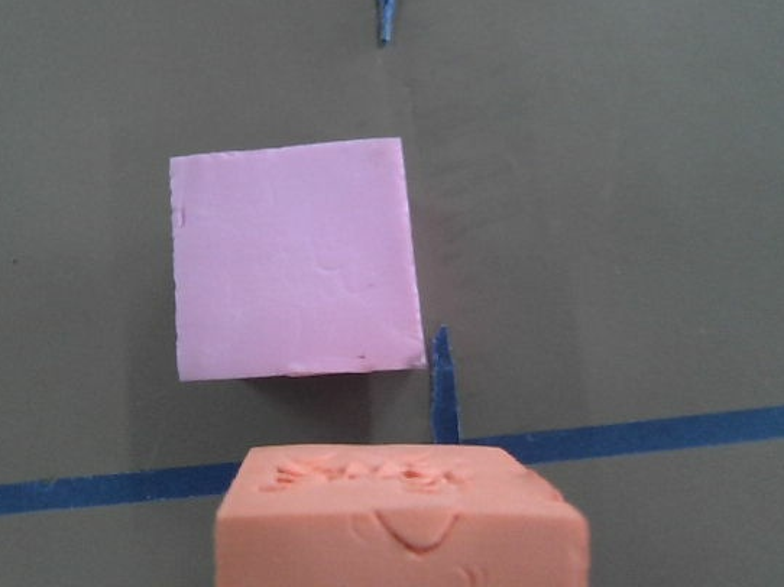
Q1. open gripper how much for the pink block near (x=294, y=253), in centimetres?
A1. 6 cm

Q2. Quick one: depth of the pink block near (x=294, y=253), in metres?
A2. 0.17 m

